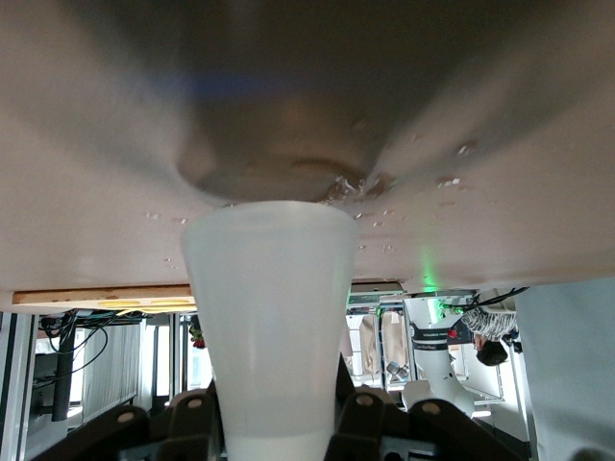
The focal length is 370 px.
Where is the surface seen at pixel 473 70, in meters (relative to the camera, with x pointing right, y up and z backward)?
(0.037, 0.036, -0.083)

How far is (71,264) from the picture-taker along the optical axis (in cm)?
31.4

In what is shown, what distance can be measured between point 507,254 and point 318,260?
34.9cm

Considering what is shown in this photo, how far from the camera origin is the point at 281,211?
0.411 feet

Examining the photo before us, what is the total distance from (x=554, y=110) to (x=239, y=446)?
14.3 centimetres

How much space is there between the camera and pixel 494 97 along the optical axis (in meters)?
0.094

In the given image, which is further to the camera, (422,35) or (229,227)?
(229,227)

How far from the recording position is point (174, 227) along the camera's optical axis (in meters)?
0.207

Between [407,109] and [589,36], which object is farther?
[407,109]

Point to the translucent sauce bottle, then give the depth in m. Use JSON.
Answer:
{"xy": [272, 317], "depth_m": 0.126}

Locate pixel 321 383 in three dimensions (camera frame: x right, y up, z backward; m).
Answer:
(0.004, -0.054, -0.133)

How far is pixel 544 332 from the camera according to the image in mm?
1814

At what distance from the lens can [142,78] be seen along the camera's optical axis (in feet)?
0.261

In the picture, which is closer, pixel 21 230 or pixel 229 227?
pixel 229 227

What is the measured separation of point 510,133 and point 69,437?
6.07 inches

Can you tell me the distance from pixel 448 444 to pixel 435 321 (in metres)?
1.186

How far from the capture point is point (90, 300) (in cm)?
50.6

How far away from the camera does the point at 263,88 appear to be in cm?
8.6
